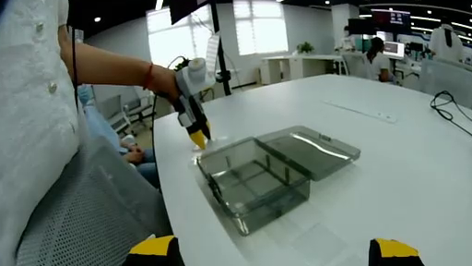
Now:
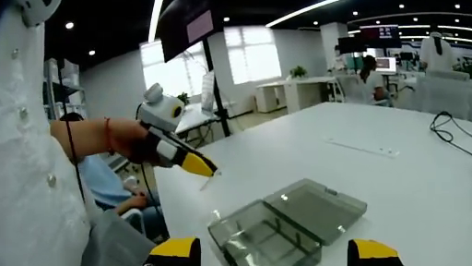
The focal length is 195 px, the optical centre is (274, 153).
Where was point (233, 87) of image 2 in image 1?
[238, 57]
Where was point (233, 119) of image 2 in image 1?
[236, 88]
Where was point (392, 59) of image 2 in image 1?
[401, 45]
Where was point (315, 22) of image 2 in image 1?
[327, 2]
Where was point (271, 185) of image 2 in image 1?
[266, 129]
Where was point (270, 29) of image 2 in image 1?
[280, 3]
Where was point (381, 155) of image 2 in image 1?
[378, 118]
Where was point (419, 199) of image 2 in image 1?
[415, 159]
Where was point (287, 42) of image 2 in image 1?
[296, 18]
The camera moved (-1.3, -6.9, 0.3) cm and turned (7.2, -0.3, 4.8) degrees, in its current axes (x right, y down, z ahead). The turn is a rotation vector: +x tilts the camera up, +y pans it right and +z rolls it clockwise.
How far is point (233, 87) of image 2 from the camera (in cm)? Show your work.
In image 1: (238, 57)
Lens distortion: too large to triangulate
Depth ≈ 512.3 cm
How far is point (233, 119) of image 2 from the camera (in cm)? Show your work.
In image 1: (236, 88)
Lens distortion: small
Corrected for the turn = (236, 88) rotated by (-7.2, 0.3, -4.8) degrees = (234, 117)
Parallax in y = 117 - 119 = -2 px, too small to triangulate
Depth ≈ 506.8 cm
